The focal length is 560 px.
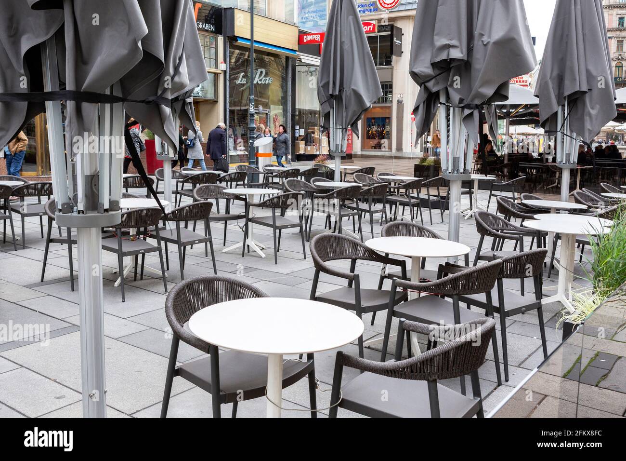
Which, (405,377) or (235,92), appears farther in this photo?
(235,92)

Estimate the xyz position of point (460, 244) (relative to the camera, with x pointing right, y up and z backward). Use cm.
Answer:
(118, -11, -449)

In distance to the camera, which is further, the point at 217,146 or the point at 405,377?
the point at 217,146

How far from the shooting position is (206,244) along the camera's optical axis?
7.96 meters

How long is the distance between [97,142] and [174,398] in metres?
1.76

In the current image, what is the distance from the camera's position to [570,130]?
721 cm

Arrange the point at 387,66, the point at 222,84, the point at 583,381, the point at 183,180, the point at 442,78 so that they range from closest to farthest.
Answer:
1. the point at 583,381
2. the point at 442,78
3. the point at 183,180
4. the point at 222,84
5. the point at 387,66

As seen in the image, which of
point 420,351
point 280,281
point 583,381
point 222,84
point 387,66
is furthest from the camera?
point 387,66

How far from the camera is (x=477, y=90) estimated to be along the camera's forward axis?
488 centimetres

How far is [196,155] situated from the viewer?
15086 millimetres

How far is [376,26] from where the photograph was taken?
20328 mm

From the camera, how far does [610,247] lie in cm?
442

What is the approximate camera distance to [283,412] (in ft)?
10.5

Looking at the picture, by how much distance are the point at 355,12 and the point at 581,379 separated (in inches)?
292

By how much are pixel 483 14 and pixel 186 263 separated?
4310 mm

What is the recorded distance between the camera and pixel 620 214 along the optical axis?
5.57 m

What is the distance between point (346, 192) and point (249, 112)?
44.4 feet

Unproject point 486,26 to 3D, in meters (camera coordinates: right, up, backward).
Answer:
(1.50, 1.77, -4.88)

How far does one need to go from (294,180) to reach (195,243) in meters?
3.02

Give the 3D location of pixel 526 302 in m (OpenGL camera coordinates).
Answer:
(1.55, -0.52, -4.09)

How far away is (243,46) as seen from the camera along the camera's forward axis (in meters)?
22.1

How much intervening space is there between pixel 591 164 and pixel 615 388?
1538 centimetres
